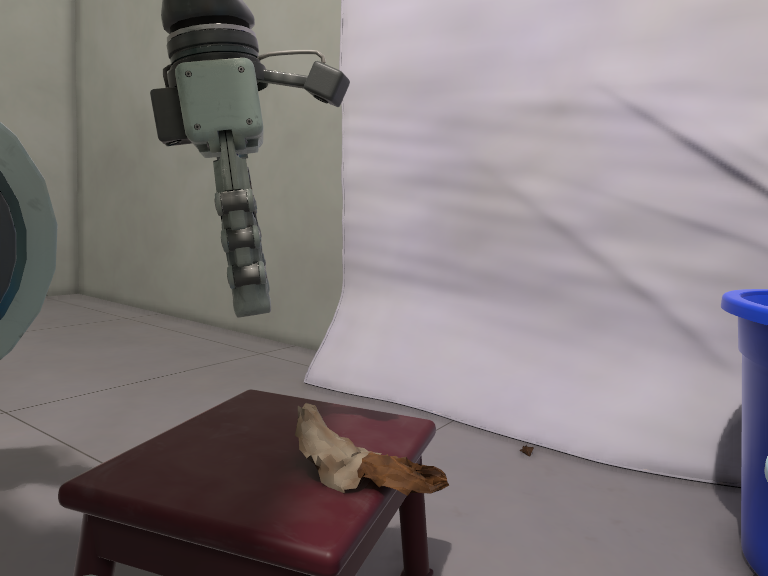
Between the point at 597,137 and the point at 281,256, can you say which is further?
the point at 281,256

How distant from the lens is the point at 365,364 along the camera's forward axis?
1.240 metres

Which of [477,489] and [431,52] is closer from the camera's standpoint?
[477,489]

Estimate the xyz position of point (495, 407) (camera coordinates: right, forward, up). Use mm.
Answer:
(203, 1074, -218)

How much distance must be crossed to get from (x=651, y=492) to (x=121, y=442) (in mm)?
806

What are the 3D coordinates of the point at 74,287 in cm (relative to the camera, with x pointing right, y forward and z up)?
(-116.8, 222.6, 0.2)

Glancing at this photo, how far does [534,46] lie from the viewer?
1.084 meters

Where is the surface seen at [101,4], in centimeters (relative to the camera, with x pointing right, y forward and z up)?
(-96.3, 201.0, 96.7)

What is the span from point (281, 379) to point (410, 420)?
0.763 m

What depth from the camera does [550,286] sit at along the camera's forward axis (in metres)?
1.100

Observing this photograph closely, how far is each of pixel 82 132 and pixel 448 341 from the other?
5.524 feet

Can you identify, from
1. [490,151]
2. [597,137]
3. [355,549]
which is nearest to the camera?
[355,549]

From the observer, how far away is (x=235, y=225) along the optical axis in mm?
379

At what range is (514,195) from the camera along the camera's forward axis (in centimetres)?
112.4

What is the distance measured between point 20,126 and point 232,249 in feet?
6.732

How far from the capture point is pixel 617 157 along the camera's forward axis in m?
1.015

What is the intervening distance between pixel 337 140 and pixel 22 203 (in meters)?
1.357

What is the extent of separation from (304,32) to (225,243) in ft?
4.269

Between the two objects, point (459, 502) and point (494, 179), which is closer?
point (459, 502)

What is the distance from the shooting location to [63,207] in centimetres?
215.6

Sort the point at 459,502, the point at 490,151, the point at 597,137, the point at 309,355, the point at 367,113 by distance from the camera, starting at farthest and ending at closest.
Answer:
1. the point at 309,355
2. the point at 367,113
3. the point at 490,151
4. the point at 597,137
5. the point at 459,502

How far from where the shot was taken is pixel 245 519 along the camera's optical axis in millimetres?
388

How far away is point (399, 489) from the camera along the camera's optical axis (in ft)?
1.419
